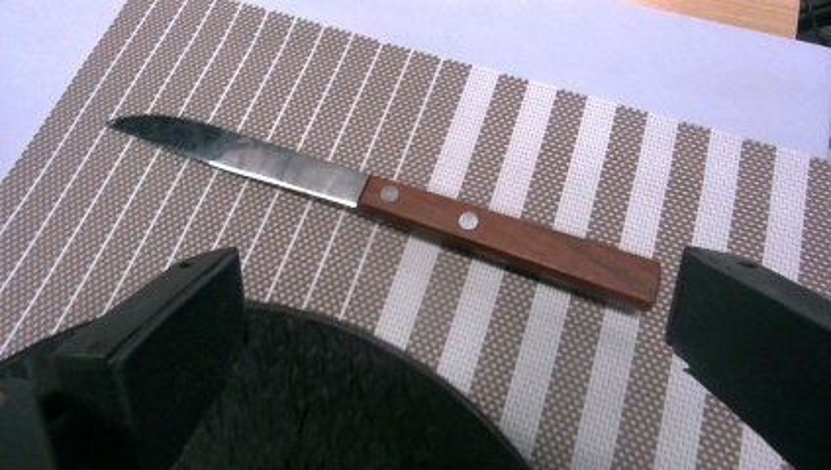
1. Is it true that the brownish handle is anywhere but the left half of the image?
yes
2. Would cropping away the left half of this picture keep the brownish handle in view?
yes
